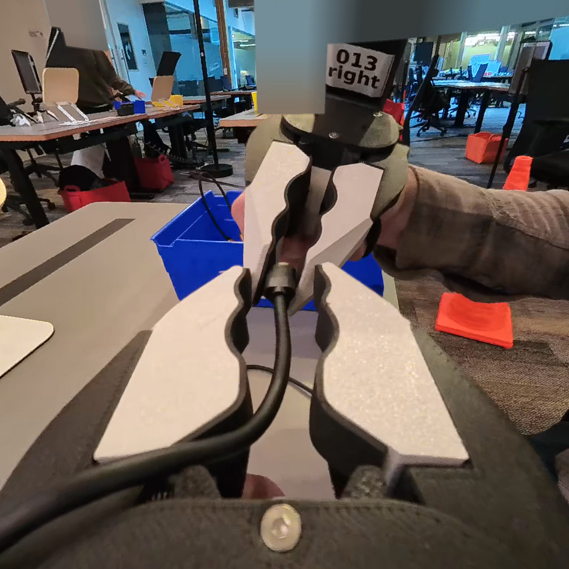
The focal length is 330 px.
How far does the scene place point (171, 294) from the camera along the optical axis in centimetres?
50.3

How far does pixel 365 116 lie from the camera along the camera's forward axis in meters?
0.211

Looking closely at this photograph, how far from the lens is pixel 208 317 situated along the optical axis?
0.097m

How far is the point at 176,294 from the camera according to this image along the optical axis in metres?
0.499

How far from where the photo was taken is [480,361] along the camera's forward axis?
131.2 centimetres

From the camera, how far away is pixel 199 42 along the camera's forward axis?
339.7 centimetres

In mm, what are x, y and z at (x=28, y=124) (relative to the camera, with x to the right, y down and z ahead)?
(-1807, -1126, 2382)

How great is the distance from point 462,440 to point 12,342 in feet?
1.680

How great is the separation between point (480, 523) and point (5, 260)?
31.22 inches

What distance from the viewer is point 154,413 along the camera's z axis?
69 millimetres

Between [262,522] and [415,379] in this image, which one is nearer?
[262,522]

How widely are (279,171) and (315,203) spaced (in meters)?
0.042

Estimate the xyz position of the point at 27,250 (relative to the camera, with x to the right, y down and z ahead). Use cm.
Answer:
(-50.4, -6.6, 65.3)

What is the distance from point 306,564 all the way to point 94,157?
3994 mm

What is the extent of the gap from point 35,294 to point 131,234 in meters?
0.238

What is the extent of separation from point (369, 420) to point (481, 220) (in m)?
0.266

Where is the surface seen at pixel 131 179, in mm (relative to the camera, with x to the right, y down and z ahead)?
(-1543, -1057, 3398)

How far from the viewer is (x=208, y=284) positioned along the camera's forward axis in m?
0.111

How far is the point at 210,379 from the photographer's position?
7.7 centimetres
